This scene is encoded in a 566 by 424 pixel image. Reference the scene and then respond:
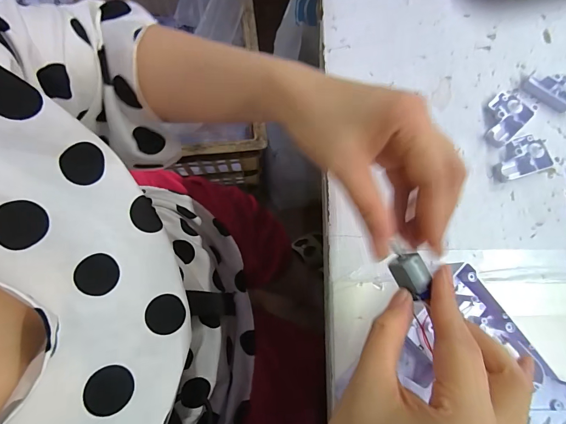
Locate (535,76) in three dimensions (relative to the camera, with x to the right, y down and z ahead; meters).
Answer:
(0.240, -0.129, 0.321)

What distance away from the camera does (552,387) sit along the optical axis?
0.248 metres

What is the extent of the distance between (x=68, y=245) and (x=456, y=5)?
41.5cm

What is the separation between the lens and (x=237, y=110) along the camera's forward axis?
0.248 m

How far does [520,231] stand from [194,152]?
1.700 ft

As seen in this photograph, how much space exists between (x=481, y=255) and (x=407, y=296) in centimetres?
13.0

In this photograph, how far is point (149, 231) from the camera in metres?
0.276

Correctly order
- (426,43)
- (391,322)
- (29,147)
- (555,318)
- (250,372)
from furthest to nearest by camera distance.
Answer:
(250,372) > (426,43) > (555,318) > (29,147) > (391,322)

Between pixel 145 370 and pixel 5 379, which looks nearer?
pixel 5 379

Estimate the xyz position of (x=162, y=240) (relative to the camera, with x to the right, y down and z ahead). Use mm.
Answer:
(-101, 24, 281)

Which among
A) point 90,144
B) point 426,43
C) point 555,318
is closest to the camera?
point 90,144

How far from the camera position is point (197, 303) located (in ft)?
1.137

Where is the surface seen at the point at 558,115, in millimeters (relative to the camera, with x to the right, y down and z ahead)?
(257, -90, 314)

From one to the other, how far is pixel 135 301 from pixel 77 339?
0.146ft

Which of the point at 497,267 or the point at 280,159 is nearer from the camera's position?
the point at 497,267

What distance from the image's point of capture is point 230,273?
1.541ft

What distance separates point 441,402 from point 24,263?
25.0cm

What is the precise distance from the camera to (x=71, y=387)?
22.5 cm

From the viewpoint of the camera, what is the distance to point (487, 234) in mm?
288

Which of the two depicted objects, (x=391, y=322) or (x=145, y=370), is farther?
(x=145, y=370)

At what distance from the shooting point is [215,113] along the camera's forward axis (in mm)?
268

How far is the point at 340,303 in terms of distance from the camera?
0.880ft

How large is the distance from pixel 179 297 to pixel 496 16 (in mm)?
410
